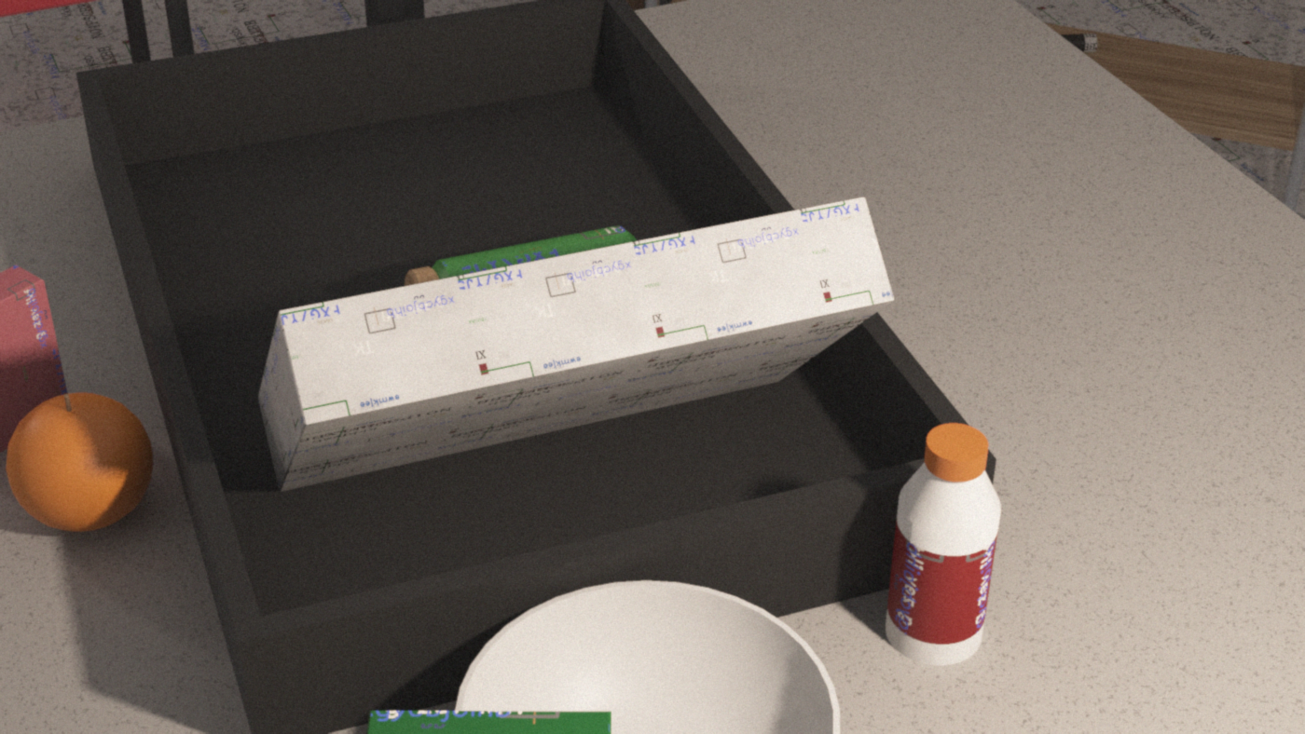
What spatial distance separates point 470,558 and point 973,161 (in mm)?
549

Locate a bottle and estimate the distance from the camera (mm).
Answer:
[943, 550], 971 mm

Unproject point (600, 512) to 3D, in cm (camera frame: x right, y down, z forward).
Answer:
(-2.9, 8.2, 110.9)

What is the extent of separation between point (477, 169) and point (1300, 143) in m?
1.460

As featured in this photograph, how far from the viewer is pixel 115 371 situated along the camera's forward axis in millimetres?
1218

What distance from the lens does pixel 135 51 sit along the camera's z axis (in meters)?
2.928

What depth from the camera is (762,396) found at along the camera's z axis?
1.197 meters

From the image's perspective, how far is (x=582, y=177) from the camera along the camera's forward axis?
1403 millimetres

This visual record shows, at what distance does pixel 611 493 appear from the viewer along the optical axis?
1122 mm

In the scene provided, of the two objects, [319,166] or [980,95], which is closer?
[319,166]

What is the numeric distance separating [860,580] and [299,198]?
1.761 feet

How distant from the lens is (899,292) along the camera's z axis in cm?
129.3

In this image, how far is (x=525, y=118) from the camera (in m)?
1.471

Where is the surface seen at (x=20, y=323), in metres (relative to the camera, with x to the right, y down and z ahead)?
(-0.361, -0.025, 1.126)

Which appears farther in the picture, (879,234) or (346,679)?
(879,234)

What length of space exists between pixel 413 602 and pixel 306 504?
188mm

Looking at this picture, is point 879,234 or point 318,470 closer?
point 318,470

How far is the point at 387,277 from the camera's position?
1.299 metres
